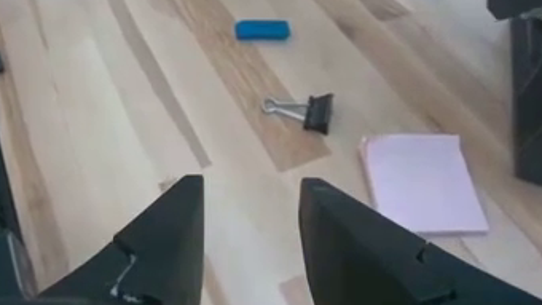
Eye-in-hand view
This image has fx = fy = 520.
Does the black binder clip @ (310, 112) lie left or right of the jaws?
right

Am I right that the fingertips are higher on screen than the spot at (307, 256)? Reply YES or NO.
YES

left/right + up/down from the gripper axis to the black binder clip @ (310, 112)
right by 7.4 cm, then down by 9.4 cm

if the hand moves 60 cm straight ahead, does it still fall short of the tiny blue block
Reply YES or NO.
NO

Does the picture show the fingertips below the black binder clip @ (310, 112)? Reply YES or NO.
YES

